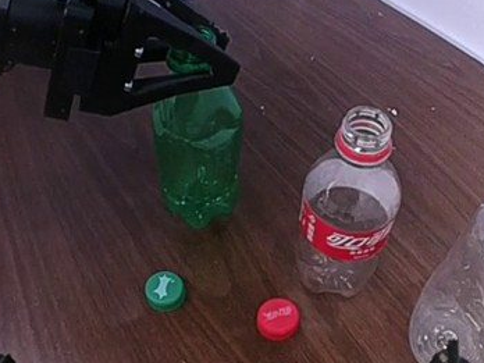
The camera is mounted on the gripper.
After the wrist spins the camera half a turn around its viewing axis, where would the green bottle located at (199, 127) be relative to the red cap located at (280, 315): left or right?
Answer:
right
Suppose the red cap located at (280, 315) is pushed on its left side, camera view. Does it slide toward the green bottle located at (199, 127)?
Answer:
no
